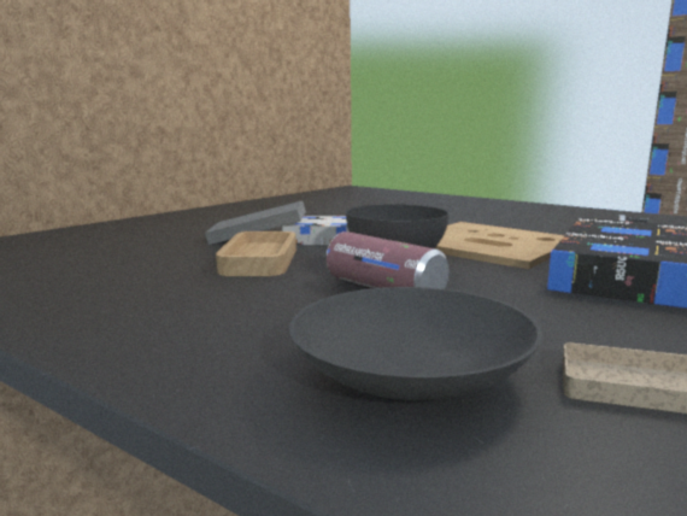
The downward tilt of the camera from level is 14°.
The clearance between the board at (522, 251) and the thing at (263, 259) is 142 mm.
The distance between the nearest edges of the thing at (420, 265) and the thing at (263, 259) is 62 mm.
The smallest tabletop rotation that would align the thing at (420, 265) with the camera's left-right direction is 47°.
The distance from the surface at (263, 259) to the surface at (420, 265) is 203 mm.
